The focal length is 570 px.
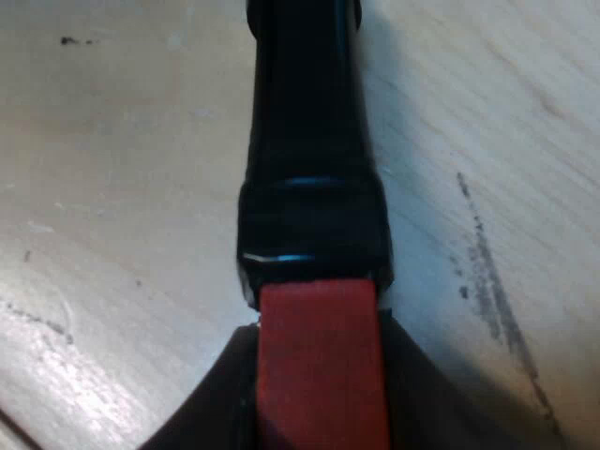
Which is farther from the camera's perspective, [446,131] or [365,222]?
[446,131]

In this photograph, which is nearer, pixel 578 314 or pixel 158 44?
pixel 578 314

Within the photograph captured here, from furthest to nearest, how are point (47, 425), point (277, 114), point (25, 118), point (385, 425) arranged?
1. point (25, 118)
2. point (47, 425)
3. point (277, 114)
4. point (385, 425)

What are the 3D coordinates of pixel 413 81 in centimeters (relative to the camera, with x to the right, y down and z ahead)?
(2.8, -4.1, 15.2)

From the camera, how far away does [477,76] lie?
0.151 metres

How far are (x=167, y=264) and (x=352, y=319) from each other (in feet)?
0.213

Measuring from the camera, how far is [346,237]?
96 mm

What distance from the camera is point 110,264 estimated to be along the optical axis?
14.2cm

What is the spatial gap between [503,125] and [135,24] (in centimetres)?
10.3

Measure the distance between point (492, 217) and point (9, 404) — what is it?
0.402ft

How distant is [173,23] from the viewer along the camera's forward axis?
0.159m

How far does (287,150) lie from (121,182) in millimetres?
60

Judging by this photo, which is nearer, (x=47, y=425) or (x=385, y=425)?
(x=385, y=425)

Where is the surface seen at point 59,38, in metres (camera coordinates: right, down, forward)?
(-0.068, -0.054, 0.159)

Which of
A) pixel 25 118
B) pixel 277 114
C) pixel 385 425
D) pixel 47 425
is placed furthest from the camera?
pixel 25 118

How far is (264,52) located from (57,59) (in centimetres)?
7.0

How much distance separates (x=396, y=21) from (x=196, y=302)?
9.2cm

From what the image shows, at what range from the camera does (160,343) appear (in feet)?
0.446

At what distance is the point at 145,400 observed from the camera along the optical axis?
133 millimetres

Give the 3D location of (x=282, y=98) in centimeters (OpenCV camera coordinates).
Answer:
(-0.5, -2.7, 11.3)

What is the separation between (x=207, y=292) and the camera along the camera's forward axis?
139 mm

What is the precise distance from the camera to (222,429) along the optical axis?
0.242 feet

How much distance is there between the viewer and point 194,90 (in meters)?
0.153
